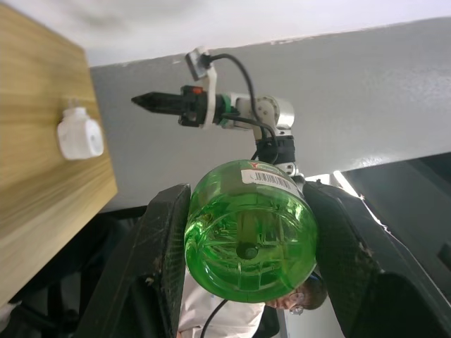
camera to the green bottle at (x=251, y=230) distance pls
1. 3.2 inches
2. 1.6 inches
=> 1
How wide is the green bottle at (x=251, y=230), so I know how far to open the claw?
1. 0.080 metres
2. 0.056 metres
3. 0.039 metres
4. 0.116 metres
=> 3
